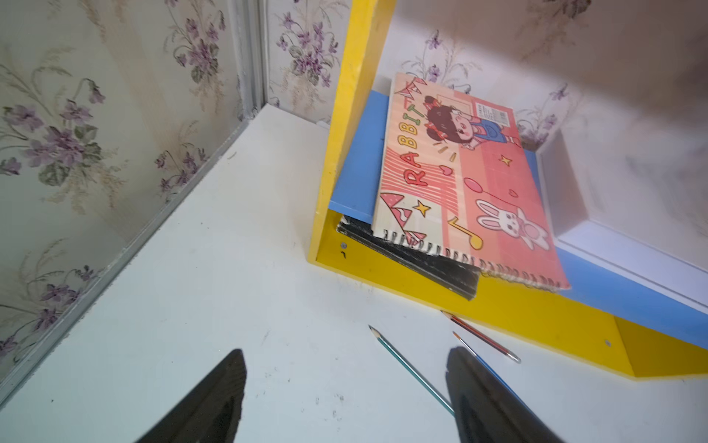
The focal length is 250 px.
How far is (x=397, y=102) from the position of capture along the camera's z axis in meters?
0.333

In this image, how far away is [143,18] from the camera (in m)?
0.276

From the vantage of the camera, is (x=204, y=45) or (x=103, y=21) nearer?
(x=103, y=21)

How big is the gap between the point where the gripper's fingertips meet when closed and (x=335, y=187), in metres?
0.169

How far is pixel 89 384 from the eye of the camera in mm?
241

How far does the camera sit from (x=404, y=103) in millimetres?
335

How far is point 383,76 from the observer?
0.443m

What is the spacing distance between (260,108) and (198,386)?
54.3cm

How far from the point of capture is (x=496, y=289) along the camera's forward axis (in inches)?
15.05

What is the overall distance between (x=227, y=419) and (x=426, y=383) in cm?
28.6

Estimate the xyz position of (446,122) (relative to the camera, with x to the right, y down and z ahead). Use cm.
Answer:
(13.0, -12.0, 33.2)

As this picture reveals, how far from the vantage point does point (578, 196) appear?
0.834 feet

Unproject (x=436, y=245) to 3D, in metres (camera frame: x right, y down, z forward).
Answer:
(0.079, 0.023, 0.225)

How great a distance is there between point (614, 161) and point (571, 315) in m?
0.224

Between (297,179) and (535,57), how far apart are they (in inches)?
15.82

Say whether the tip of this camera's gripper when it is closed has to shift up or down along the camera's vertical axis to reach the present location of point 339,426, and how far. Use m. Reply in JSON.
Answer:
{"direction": "down", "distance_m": 0.158}

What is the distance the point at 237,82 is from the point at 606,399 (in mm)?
752

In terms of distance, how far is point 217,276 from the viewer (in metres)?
0.316

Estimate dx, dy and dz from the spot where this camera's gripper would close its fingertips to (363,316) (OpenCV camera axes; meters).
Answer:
(0.018, 0.071, 0.235)

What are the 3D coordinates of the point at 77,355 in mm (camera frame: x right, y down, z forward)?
(-275, 130, 250)

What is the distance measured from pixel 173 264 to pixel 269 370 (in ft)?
0.566

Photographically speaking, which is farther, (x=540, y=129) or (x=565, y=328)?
(x=540, y=129)

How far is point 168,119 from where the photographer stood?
0.355 m

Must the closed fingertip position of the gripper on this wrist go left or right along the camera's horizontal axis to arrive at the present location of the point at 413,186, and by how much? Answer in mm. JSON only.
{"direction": "right", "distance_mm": 66}

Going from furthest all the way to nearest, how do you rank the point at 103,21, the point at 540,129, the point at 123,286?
the point at 540,129 > the point at 123,286 > the point at 103,21

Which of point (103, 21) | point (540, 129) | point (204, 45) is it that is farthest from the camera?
point (540, 129)

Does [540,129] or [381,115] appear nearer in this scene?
[381,115]
